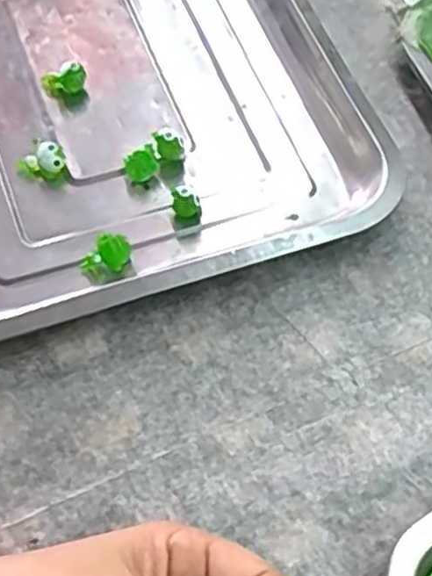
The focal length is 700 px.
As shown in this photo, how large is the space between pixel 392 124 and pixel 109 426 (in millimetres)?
241

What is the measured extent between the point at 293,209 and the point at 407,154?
0.078 m

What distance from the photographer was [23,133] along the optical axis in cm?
42.8

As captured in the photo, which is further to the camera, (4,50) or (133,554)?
(4,50)

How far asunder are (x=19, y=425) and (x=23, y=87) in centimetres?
21.6

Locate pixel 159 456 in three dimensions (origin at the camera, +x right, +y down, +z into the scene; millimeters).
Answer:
(-26, 78, 316)

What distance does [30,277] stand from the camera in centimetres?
37.2

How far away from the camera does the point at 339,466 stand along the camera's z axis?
0.310 metres

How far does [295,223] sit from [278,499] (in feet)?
0.508

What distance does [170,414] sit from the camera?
329 millimetres

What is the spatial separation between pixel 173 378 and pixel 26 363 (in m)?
0.071

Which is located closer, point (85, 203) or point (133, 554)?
point (133, 554)

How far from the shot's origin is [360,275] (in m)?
0.372

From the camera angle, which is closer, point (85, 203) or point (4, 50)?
point (85, 203)

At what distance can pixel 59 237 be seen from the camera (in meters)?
0.386

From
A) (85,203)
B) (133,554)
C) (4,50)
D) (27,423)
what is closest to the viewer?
(133,554)

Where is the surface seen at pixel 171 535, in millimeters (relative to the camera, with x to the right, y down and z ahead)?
(-15, 81, 222)

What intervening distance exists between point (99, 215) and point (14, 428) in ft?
0.418

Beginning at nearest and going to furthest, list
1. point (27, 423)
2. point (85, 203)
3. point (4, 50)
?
point (27, 423) < point (85, 203) < point (4, 50)

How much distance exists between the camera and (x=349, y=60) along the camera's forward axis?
45.3 centimetres

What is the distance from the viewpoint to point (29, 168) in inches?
16.01

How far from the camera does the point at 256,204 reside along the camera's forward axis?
395 mm

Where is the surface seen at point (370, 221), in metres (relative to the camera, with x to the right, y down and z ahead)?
(0.080, -0.032, 0.368)
